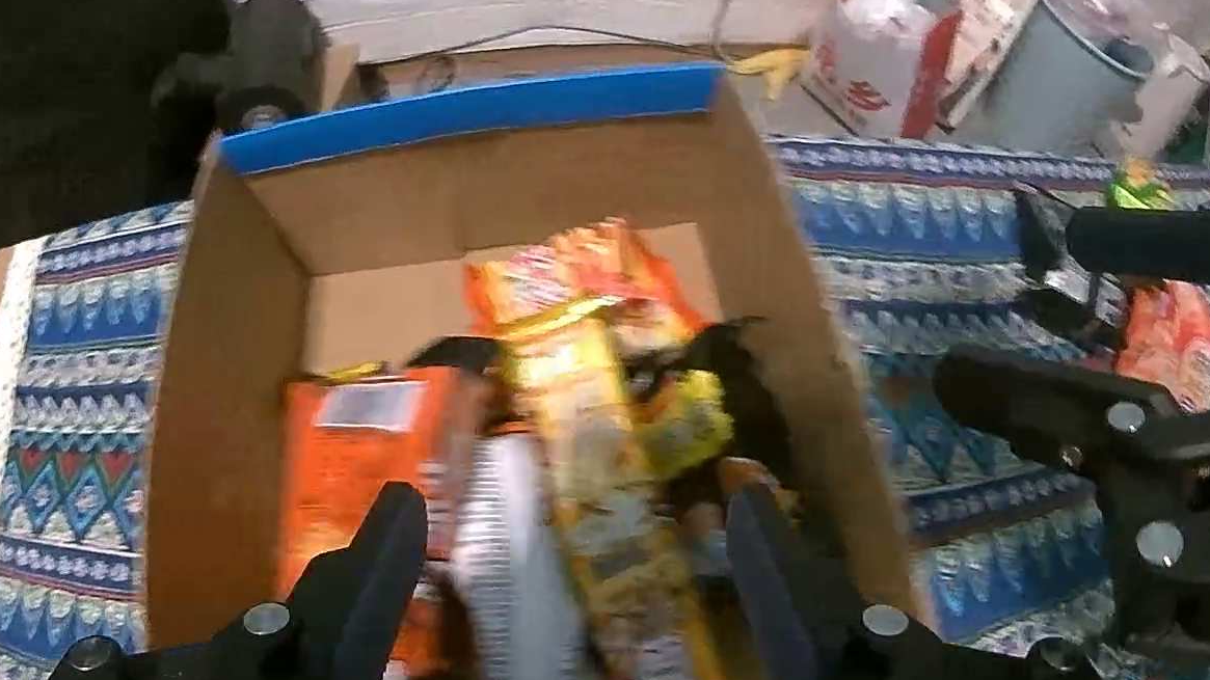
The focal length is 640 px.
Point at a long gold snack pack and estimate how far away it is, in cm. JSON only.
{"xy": [625, 560], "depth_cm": 21.7}
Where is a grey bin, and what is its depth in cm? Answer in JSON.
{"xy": [1052, 100], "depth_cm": 73.2}
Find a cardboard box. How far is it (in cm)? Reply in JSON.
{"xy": [337, 232], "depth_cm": 30.6}
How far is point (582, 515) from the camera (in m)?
0.224
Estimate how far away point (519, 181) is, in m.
0.291
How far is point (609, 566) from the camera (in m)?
0.217
